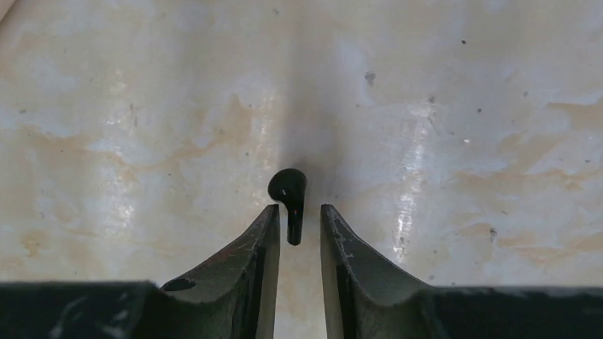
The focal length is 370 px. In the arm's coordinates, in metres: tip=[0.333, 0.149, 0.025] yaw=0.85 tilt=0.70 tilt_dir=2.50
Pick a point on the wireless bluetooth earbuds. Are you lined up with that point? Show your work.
Wireless bluetooth earbuds: at (287, 191)
Where the gripper would land if lowered straight down: (300, 210)
Offset right in the picture ≈ -0.006 m
Offset up in the picture ≈ 0.008 m
Picture right, in the arm's axes = (cos(yaw), sin(yaw)) = (cos(0.85), sin(0.85)) = (0.660, 0.751)
Picture up, in the arm's axes = (-sin(yaw), cos(yaw)) = (-0.751, 0.660)
Move = offset right × picture right + offset up × picture up = -0.006 × (0.660, 0.751) + 0.008 × (-0.751, 0.660) = (-0.010, 0.001) m
Target = tip + move = (0.333, 0.149) + (-0.010, 0.001) = (0.323, 0.150) m
Distance to move = √((-0.010)² + 0.001²) = 0.010 m
Lined up (within 0.02 m)? 0.010 < 0.02, so yes
